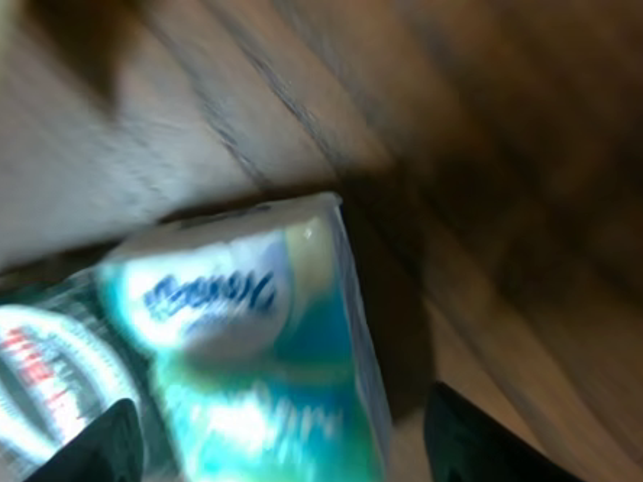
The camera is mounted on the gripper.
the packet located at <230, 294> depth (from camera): 9.8 cm
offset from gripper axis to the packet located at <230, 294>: 0.8 cm left, 2.4 cm up
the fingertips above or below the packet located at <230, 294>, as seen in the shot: below
